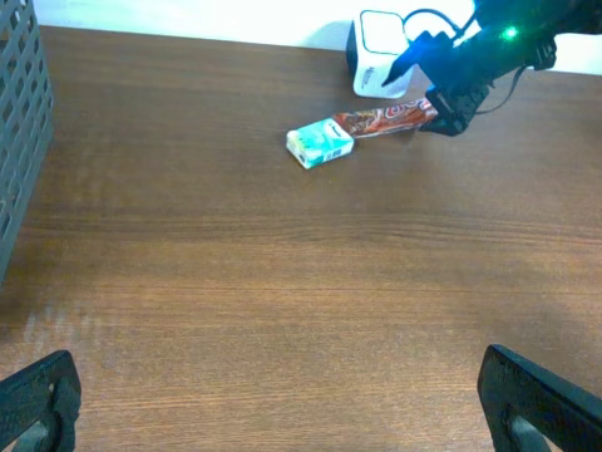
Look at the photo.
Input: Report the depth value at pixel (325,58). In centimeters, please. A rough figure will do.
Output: Looking through the camera, pixel (325,58) is about 71 cm away.
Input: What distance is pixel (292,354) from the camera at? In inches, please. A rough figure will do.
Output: Seen from the camera, pixel (292,354) lies at a depth of 15 in.
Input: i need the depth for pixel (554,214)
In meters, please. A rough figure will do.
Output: The camera is separated from pixel (554,214) by 0.56 m.
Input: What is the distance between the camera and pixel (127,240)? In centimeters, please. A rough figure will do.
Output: The camera sees pixel (127,240) at a depth of 42 cm.
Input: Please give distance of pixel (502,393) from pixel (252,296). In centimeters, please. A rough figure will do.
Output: The 3D distance between pixel (502,393) and pixel (252,296) comes to 34 cm.
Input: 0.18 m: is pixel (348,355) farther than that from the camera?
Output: Yes.
